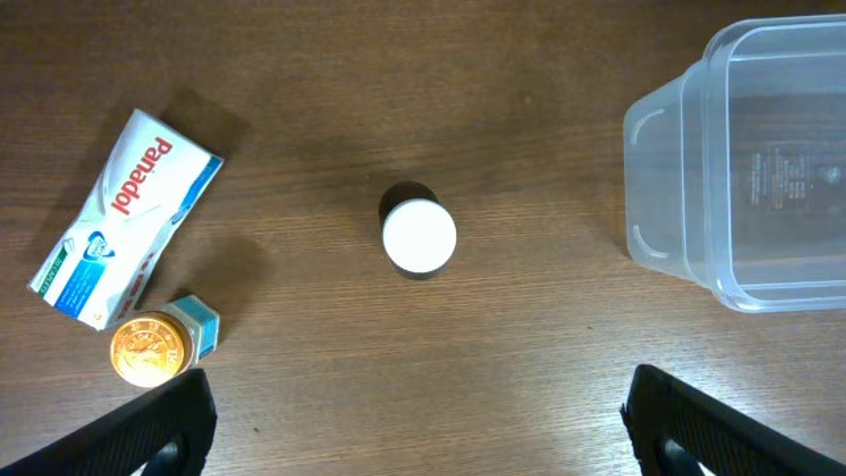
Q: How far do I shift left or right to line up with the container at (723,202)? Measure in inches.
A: right 5.4 in
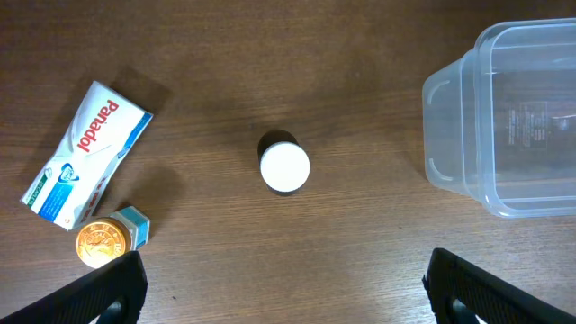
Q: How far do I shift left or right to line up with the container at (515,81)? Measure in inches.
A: right 9.2 in
